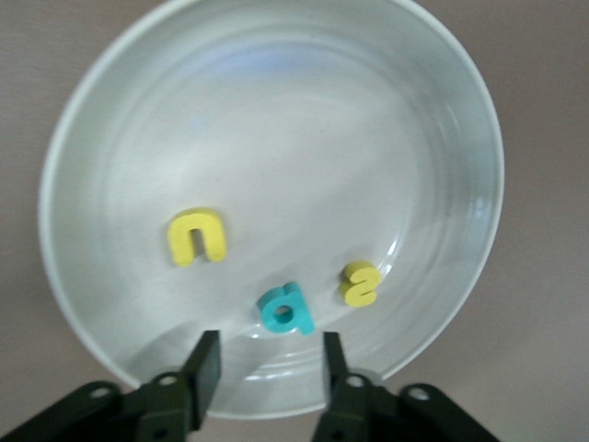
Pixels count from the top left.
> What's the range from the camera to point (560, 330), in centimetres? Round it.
26 cm
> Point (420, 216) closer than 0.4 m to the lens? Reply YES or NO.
YES
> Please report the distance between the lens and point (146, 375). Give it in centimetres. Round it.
16 cm
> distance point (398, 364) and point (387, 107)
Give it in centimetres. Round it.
14 cm
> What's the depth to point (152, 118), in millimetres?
137 mm
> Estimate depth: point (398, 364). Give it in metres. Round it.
0.20 m
